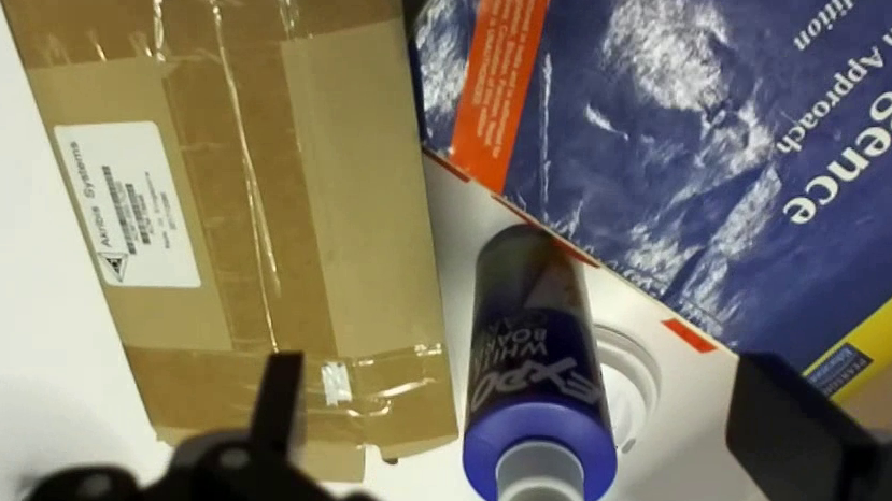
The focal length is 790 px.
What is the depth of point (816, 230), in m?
0.310
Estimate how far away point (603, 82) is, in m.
0.294
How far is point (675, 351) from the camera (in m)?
0.390
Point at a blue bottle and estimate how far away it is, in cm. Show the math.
Position in the image: (535, 366)
Edges: (466, 388), (604, 388)
Size in pixels = 604 - 466 = 138 px
True size ≈ 4.7 cm
Distance from the camera = focal length × true size / size in pixels = 790 × 4.7 / 138 = 26.9 cm
